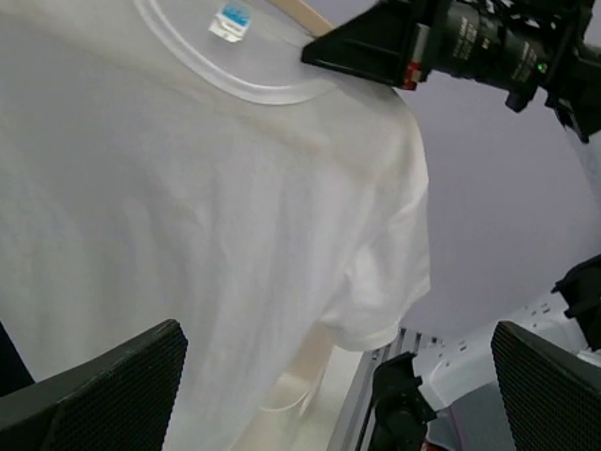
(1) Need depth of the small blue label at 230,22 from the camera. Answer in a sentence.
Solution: From the look of it, the small blue label at 230,22 is 0.423 m from the camera.
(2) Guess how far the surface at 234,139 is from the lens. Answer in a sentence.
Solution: The distance between the lens and the surface at 234,139 is 0.454 m.
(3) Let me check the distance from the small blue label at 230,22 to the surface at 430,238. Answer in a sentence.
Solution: The small blue label at 230,22 and the surface at 430,238 are 0.554 m apart.
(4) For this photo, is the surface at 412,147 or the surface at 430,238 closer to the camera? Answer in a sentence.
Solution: Measured from the camera, the closer of the surface at 412,147 and the surface at 430,238 is the surface at 412,147.
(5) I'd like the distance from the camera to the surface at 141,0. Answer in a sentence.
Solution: Relative to the camera, the surface at 141,0 sits at a depth of 0.404 m.
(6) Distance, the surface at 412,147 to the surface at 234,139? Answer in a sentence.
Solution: The estimated distance from the surface at 234,139 to the surface at 412,147 is 0.156 m.
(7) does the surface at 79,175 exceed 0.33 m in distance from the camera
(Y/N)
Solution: Y
